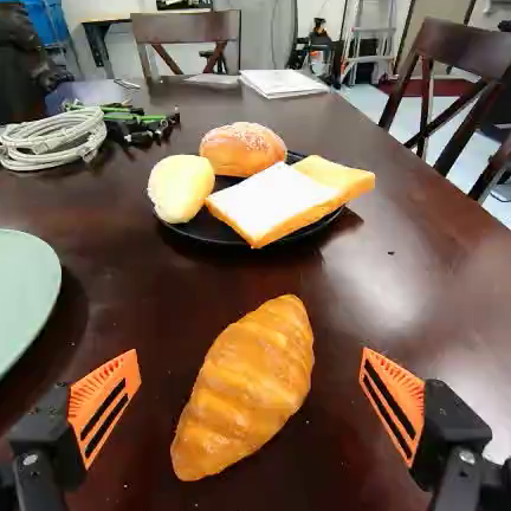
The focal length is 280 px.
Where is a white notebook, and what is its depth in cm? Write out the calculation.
Pixel: (275, 84)
Edges: (246, 83), (324, 83)
Apparent size = 324 - 246 = 78 px
Real size ≈ 21.8 cm
Depth = focal length · real size / apparent size = 280 · 21.8 / 78 = 78.3 cm
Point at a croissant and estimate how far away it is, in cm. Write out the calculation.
Pixel: (253, 380)
Edges: (171, 459), (309, 321)
Apparent size = √((309 - 171)² + (459 - 321)²) = 195 px
Real size ≈ 12.2 cm
Depth = focal length · real size / apparent size = 280 · 12.2 / 195 = 17.5 cm
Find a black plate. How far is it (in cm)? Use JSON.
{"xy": [204, 228], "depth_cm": 31.7}
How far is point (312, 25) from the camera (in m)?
3.488
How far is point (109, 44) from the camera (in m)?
3.061
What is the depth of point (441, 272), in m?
0.278
